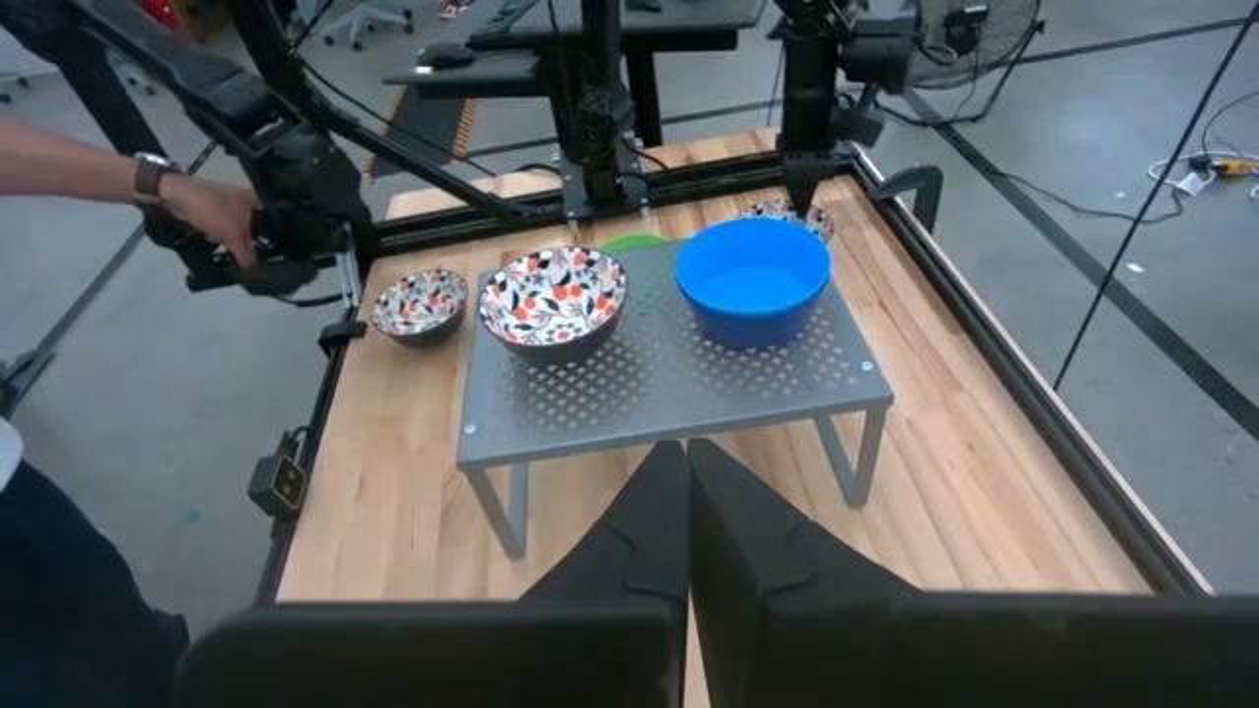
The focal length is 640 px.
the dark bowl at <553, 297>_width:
0.115 meters
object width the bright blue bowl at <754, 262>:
0.114 meters
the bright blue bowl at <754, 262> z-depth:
0.542 meters
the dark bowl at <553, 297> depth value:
0.540 meters
